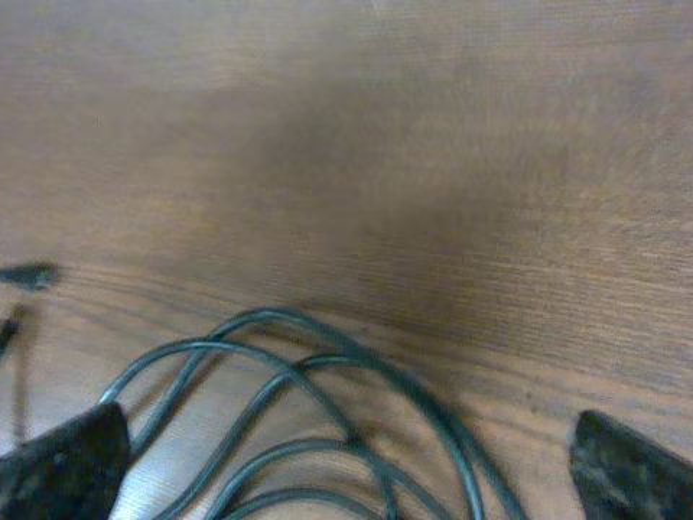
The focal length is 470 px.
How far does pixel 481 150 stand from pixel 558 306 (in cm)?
8.1

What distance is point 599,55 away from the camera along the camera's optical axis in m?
0.216

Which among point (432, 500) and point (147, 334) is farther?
point (147, 334)

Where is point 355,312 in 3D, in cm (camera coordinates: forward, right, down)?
(21.9, 0.5, 2.5)

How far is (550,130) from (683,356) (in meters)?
0.109

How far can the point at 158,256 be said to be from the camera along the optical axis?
0.896 feet

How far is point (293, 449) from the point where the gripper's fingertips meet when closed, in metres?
0.124

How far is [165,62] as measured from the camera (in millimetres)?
326

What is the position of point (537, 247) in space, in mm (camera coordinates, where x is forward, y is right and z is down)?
(199, 82, -5)

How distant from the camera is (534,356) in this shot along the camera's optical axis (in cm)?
18.7

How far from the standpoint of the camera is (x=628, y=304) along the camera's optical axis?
0.180 metres

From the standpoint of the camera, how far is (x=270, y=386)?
21.8 cm

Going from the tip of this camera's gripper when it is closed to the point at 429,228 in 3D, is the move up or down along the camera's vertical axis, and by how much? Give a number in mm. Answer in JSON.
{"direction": "up", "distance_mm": 49}

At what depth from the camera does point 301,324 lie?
223mm

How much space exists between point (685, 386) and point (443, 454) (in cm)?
9.2

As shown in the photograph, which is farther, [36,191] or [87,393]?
[36,191]

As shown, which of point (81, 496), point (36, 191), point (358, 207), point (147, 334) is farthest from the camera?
point (36, 191)

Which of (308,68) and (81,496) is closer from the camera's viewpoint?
(81,496)

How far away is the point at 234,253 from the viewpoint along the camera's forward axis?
25.5cm

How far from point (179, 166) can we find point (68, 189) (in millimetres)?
92

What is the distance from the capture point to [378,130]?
0.246 m

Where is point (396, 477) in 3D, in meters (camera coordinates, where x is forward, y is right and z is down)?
(0.183, 0.020, 0.085)

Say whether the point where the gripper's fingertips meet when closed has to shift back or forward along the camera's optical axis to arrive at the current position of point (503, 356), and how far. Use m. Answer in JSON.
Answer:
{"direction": "forward", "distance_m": 0.096}

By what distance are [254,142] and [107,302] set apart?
0.127 metres

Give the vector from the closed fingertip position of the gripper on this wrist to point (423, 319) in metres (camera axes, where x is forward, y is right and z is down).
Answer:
(0.112, 0.033, -0.008)

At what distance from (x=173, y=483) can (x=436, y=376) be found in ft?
0.447

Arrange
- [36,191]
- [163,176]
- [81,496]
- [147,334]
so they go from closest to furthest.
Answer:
[81,496]
[147,334]
[163,176]
[36,191]
